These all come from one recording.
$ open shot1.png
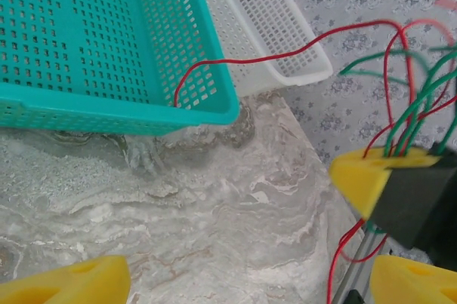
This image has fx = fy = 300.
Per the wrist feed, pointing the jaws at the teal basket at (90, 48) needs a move up.
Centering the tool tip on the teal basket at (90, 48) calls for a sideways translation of nineteen centimetres to the left.
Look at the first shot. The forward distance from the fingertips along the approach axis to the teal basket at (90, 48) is thirty-one centimetres.
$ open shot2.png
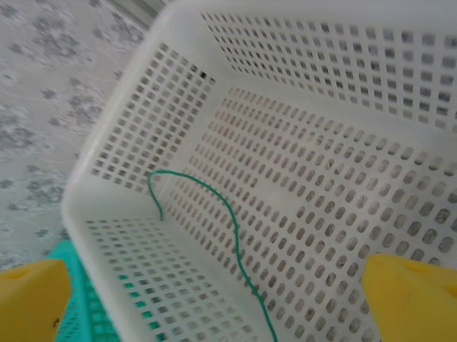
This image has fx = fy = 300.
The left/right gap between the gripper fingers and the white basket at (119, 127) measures ten centimetres to the left.
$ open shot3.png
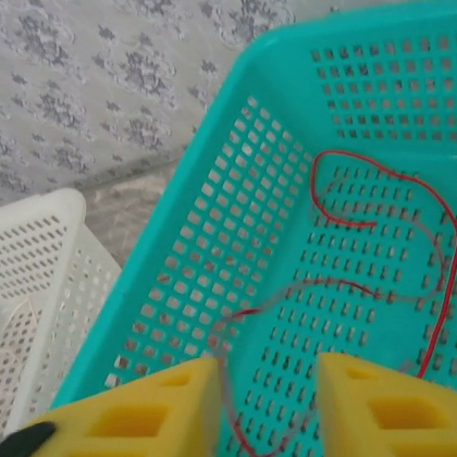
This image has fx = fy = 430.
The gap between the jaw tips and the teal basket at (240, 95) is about twenty-three centimetres.
